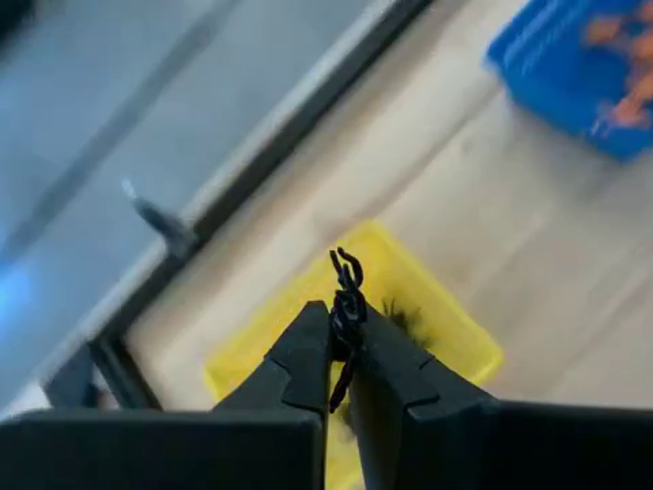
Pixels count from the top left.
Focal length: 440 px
Roughly how far is the surface at 372,320 from the surface at 517,37 in the actual scene? No need to be exact. Say it as you would aloud.
Answer:
eleven inches
Pick the farther one: the surface at 489,33 or the tiny black spider-shaped plastic trinket seen at 344,302.
Answer:
the surface at 489,33
What's the straight distance from the surface at 486,174 over to the tiny black spider-shaped plastic trinket seen at 344,302? No need to be exact. Say it as you would aloud.
Answer:
ten inches
Say the depth of the surface at 517,37. No need to be exact. Say it as you would aloud.
Answer:
eleven inches
Can you tell how much farther the camera is from the surface at 116,260 than from the surface at 486,174? No need to be exact. Say it as you would aloud.
Answer:
forty-eight inches
Tell me how far into the scene the surface at 372,320 sits, measured from the camera. No need to be exact. Say it as you would aloud.
Answer:
four inches
does the camera sit more than 30 inches from the surface at 2,105
Yes or no?
Answer:
yes
